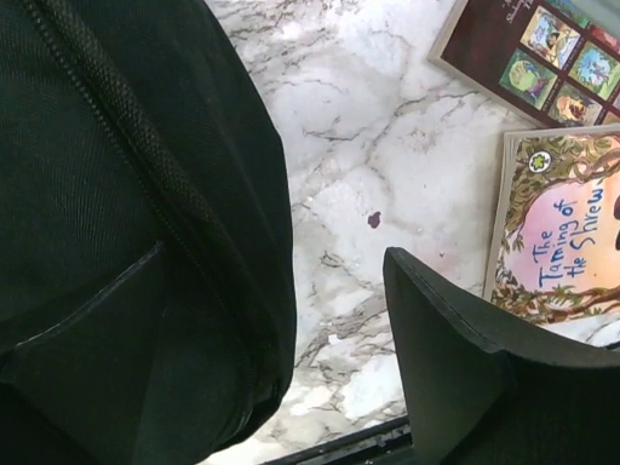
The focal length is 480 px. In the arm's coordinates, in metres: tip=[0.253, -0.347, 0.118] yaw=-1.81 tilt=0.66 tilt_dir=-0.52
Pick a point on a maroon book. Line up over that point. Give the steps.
Maroon book: pixel (515, 38)
Spot straight below the gripper: (266, 239)
Gap right in the picture ≈ 0.141 m
Gap up in the picture ≈ 0.077 m
Picture right, in the arm's axes = (cos(yaw), sin(yaw)) = (cos(-1.81), sin(-1.81)) = (-0.237, -0.972)
Picture up, in the arm's axes = (-sin(yaw), cos(yaw)) = (0.972, -0.237)
Move = gap right · picture right + gap up · picture up = 0.141 · (-0.237, -0.972) + 0.077 · (0.972, -0.237) = (0.041, -0.155) m
Target = tip + move = (0.253, -0.347) + (0.041, -0.155) = (0.294, -0.502) m
Distance to move = √(0.041² + (-0.155)²) = 0.160 m
Lined up before moving (within 0.02 m)? 0.160 ≥ 0.02, so no
